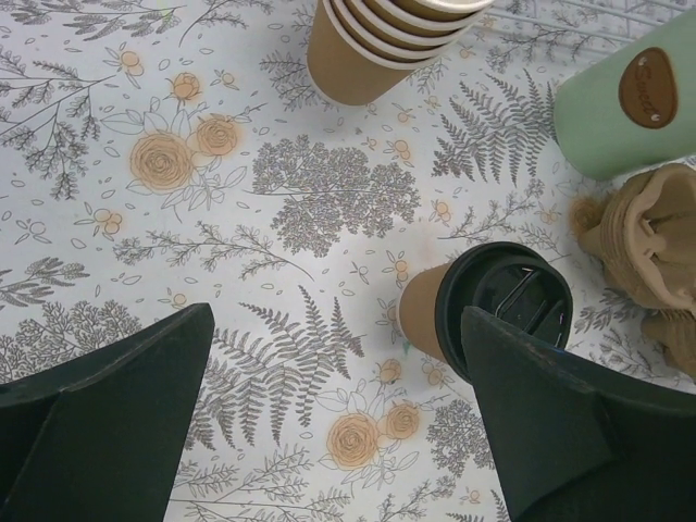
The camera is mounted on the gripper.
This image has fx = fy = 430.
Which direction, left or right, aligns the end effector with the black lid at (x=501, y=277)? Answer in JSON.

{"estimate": "right"}

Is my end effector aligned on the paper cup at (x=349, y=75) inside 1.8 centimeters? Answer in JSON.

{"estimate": true}

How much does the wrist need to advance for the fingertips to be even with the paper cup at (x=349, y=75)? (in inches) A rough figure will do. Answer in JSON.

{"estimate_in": 7}

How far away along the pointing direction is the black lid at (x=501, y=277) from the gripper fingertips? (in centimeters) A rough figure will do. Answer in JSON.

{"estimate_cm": 7}

